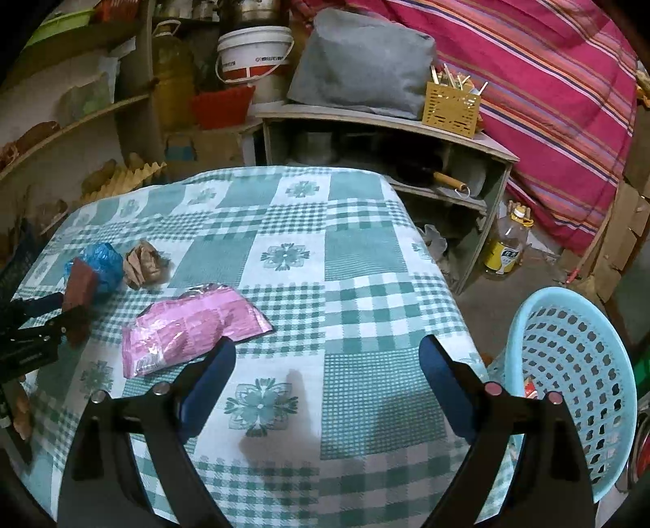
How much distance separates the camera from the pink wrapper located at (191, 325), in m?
I'd estimate 0.162 m.
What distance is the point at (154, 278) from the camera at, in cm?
Approximately 21.4 cm.
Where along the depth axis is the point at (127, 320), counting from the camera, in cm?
18.3 cm from the camera.
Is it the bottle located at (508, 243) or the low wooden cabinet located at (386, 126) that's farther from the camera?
The bottle lies farther out.
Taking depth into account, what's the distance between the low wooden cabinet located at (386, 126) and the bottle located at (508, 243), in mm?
I'd say 709 mm.
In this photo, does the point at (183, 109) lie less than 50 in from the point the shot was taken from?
Yes.
